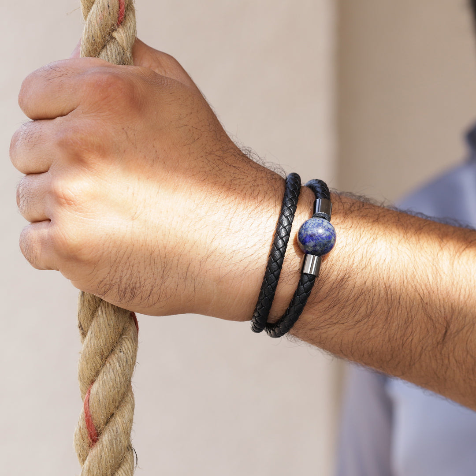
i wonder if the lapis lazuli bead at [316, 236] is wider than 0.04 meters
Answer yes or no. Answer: no
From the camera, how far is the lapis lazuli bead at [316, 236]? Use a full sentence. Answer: The camera sees the lapis lazuli bead at [316, 236] at a depth of 0.309 meters.
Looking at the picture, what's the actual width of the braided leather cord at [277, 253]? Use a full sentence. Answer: The braided leather cord at [277, 253] measures 0.006 meters across.
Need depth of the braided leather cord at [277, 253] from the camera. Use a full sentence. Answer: As far as I can tell, the braided leather cord at [277, 253] is 0.307 meters from the camera.
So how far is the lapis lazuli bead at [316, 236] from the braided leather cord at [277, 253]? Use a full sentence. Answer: As the crow flies, the lapis lazuli bead at [316, 236] to the braided leather cord at [277, 253] is 0.018 meters.
